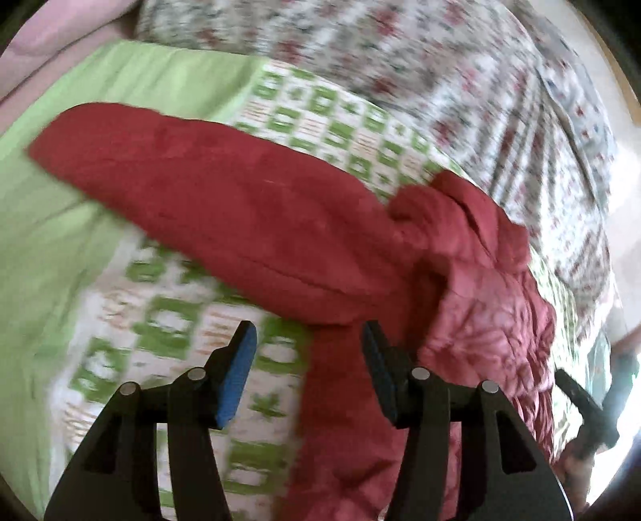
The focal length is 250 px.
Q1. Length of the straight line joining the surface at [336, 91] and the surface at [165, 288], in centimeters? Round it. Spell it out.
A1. thirty-three centimetres

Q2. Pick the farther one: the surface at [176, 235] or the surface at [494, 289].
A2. the surface at [494, 289]

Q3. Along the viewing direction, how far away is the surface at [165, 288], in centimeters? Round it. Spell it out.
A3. fifteen centimetres

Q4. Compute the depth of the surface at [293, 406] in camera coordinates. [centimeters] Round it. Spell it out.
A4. fifteen centimetres

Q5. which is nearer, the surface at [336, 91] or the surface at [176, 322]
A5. the surface at [176, 322]

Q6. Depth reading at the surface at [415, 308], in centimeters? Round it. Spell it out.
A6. eighteen centimetres

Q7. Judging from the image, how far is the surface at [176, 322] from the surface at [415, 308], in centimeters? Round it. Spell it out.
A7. seventeen centimetres

